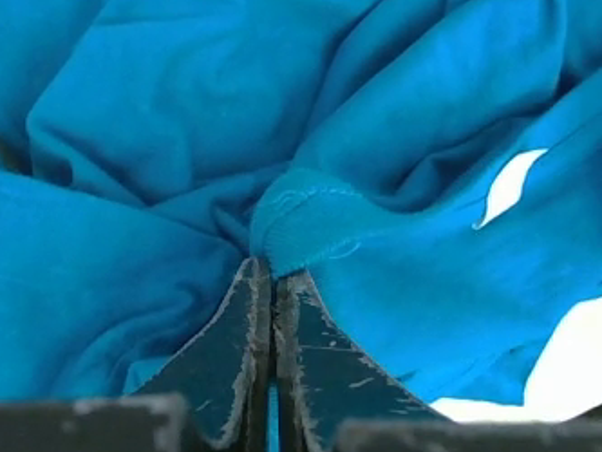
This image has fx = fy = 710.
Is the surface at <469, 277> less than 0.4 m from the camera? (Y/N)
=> Y.
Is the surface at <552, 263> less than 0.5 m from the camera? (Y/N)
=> Y.
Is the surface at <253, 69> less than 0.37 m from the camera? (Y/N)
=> Y.
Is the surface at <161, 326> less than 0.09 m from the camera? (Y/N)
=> N.
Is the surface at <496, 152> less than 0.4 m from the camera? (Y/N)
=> Y.
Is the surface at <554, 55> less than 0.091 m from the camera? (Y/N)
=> N.
